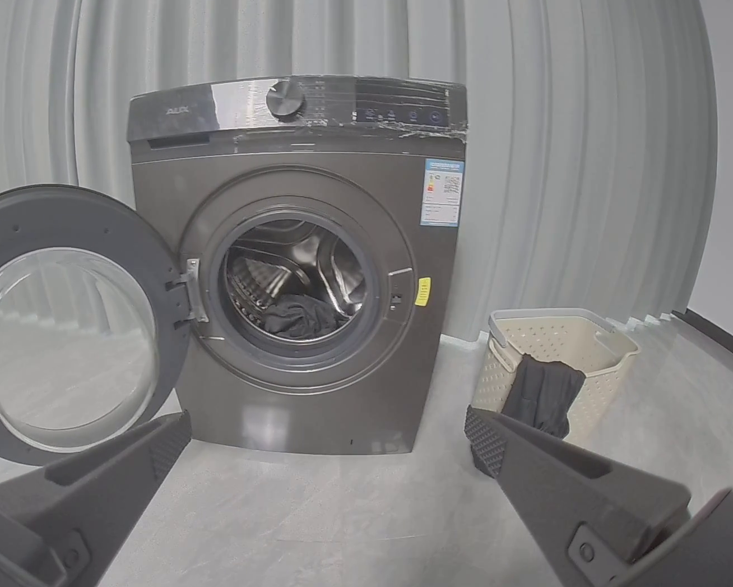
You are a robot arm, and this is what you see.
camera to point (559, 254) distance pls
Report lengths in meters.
Roughly 1.165 meters.
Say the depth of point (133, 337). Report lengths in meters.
Estimated at 0.379 meters.
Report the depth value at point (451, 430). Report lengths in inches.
Somewhere near 32.9 inches.
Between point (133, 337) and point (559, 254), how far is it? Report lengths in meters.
About 1.467 meters, straight-line.
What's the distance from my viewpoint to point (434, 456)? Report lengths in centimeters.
74.8 centimeters.
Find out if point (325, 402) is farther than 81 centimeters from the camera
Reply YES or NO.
NO
